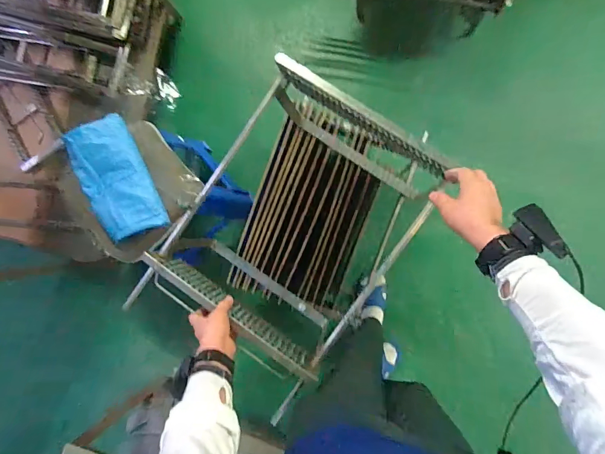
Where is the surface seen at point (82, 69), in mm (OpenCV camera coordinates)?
(-822, -589, 1380)

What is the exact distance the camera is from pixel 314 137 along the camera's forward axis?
0.964 metres

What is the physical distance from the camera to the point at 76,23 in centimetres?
133.8

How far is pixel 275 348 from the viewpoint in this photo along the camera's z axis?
2.315 feet

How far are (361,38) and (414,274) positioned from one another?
0.914m

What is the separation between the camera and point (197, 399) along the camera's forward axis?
20.07 inches

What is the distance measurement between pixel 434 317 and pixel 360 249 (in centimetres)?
39.4

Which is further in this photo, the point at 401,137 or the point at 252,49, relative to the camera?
the point at 252,49

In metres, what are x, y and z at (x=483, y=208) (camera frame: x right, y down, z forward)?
(0.240, -0.024, 0.491)

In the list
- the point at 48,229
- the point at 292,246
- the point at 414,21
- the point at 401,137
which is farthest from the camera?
the point at 48,229

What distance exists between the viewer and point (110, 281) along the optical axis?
5.272 ft

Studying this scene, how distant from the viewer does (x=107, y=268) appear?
5.191 ft

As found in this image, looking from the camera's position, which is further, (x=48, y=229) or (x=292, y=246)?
(x=48, y=229)

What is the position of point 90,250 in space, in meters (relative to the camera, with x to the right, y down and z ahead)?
(-0.863, 0.095, 1.503)

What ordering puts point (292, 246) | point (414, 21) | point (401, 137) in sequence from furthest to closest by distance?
point (414, 21) > point (292, 246) > point (401, 137)

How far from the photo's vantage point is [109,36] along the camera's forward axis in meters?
1.297

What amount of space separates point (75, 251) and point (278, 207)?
0.978 m

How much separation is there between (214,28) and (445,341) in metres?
1.454

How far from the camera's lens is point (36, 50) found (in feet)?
4.490

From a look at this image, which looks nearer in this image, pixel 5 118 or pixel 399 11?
pixel 399 11

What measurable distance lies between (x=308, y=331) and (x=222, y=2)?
4.151 ft

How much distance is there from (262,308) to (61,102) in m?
1.139

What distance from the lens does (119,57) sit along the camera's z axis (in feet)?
4.289
